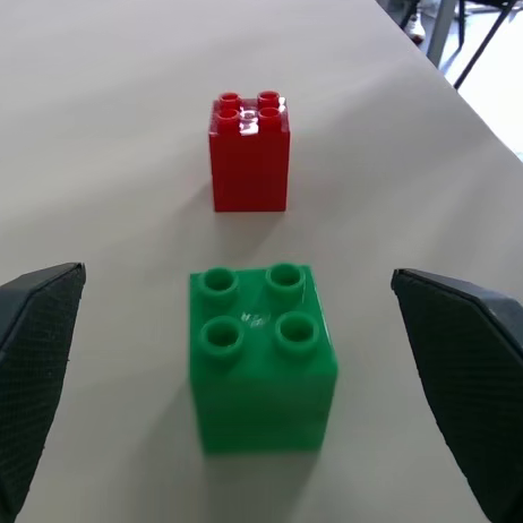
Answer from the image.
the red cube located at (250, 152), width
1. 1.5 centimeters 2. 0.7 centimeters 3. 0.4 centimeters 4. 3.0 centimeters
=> 4
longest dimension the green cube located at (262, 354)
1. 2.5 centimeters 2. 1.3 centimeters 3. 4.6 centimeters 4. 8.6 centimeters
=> 3
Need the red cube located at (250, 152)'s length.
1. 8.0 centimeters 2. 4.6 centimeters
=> 2
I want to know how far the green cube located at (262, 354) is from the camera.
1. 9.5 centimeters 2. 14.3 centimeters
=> 1
